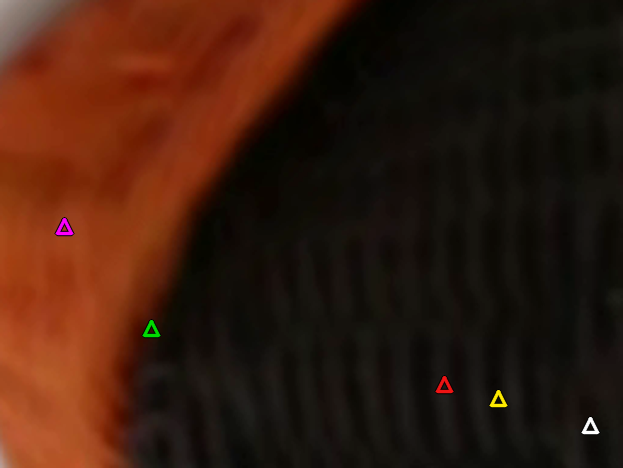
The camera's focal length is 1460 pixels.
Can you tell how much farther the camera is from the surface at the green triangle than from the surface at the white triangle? 42 millimetres.
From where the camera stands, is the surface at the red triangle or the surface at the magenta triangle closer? The surface at the red triangle.
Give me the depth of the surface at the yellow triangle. 205 millimetres.
